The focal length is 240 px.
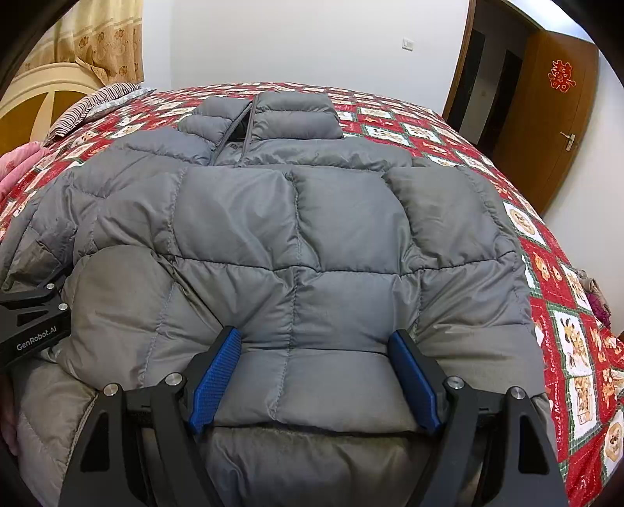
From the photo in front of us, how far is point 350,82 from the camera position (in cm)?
145.6

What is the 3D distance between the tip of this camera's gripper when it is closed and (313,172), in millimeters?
99

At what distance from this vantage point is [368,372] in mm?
88

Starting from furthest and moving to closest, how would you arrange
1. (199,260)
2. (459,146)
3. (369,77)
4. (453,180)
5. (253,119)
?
(369,77), (459,146), (253,119), (453,180), (199,260)

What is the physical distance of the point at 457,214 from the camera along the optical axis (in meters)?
0.122

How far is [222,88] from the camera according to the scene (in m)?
0.699

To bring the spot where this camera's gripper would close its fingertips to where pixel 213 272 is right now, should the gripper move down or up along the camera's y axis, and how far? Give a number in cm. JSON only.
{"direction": "up", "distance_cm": 3.5}

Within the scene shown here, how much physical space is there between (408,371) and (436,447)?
3.7cm

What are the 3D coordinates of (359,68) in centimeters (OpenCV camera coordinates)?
(35.1, -155.6, 136.0)

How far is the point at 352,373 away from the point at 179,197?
0.126 metres

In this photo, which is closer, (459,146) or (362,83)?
(459,146)

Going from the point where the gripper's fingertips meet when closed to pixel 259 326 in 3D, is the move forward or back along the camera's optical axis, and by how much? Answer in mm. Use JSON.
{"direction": "back", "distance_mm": 29}

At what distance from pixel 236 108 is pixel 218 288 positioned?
0.730ft

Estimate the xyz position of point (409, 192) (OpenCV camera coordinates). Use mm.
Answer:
(58, -47, 134)

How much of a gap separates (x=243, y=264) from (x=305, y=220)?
38 mm

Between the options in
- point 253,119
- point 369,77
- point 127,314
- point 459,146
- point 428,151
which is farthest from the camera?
point 369,77

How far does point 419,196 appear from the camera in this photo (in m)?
0.130

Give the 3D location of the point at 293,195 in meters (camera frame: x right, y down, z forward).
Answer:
(-0.012, -0.040, 0.129)

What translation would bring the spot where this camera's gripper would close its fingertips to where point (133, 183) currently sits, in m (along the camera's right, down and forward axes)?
(-0.141, -0.102, 0.008)

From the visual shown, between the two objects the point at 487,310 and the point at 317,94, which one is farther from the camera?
the point at 317,94

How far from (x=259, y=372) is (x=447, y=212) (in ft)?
0.425

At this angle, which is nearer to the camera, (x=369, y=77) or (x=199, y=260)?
(x=199, y=260)

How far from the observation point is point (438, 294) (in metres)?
0.104

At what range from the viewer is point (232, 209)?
0.115m

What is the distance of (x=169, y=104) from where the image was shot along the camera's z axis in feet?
1.652

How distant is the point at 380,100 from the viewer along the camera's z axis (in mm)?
703

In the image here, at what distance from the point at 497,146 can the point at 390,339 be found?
2815mm
